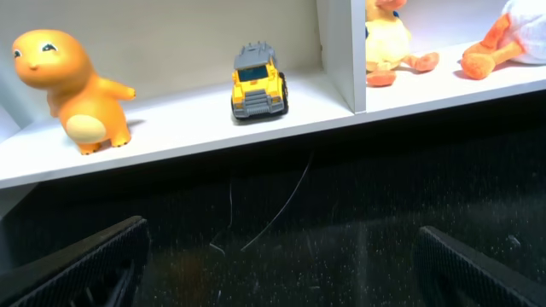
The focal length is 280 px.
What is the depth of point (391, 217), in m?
0.282
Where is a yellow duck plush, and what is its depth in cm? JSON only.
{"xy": [387, 33], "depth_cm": 33.2}
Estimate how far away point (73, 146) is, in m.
0.370
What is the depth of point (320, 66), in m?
0.434
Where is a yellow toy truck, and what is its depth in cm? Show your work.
Location: (260, 90)
Edges: (251, 44), (262, 116)
Apparent size = √((262 − 251)² + (116 − 44)²) = 73 px
True size ≈ 8.4 cm
Distance from the camera = focal length × true size / apparent size = 280 × 8.4 / 73 = 32.2 cm
